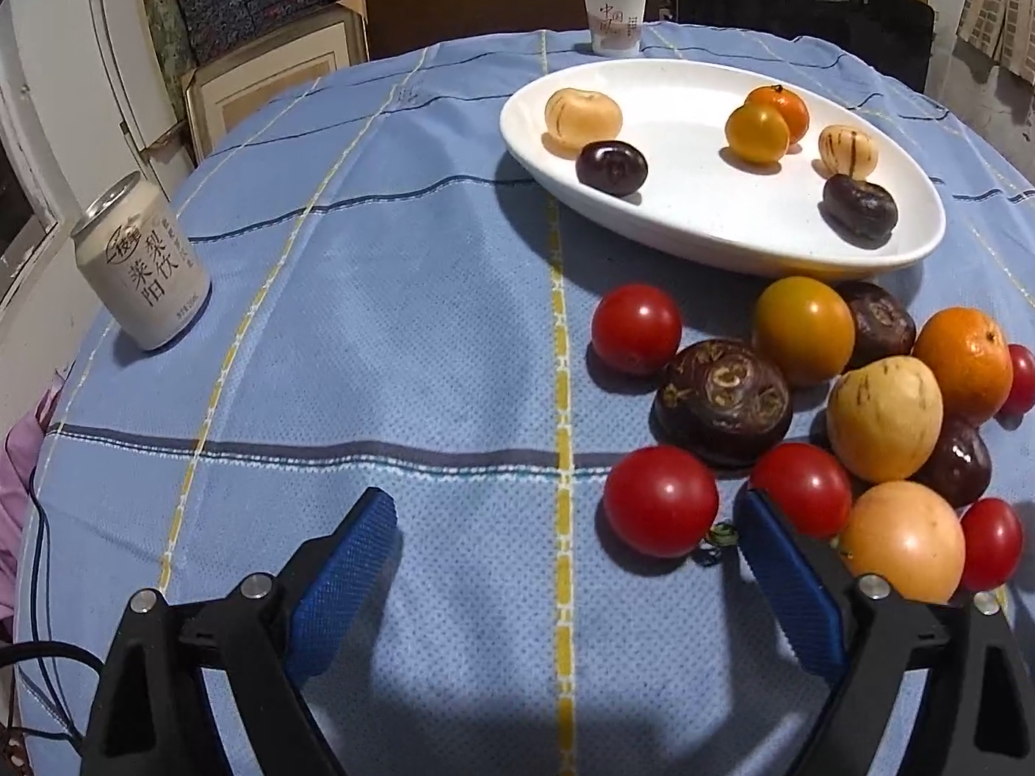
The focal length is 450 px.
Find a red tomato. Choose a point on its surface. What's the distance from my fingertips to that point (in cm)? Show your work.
Where the fingertips would meet: pixel (563, 489), depth ≈ 13.1 cm
Red tomato: pixel (660, 501), depth ≈ 10.5 cm
Forward = object depth - fingertip depth = 10.5 - 13.1 = -2.6 cm
Right of the fingertips ≈ 2.4 cm
Down from the fingertips ≈ -0.3 cm
Distance = √(forward² + right² + down²) = √((-2.6)² + 2.4² + (-0.3)²) = 3.6 cm
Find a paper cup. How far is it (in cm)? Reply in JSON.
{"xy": [615, 20], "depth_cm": 37.1}
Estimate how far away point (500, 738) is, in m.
0.087
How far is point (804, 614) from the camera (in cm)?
7.0
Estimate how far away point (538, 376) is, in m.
0.156
